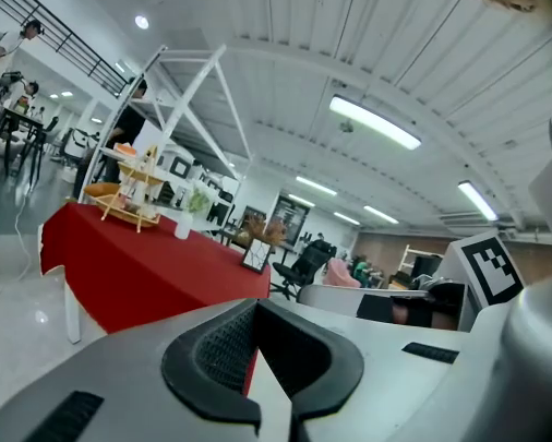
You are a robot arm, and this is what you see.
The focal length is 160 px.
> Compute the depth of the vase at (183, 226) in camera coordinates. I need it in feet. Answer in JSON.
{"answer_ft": 2.2}
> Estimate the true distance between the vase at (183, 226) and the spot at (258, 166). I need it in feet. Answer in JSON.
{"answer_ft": 13.8}
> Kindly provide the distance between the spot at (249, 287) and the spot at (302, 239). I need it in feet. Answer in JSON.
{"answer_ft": 14.1}
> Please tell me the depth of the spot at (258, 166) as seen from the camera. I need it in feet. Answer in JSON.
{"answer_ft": 14.9}
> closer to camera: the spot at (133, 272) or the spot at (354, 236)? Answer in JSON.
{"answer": "spot at (133, 272)"}
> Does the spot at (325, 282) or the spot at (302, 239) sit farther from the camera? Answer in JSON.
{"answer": "spot at (302, 239)"}
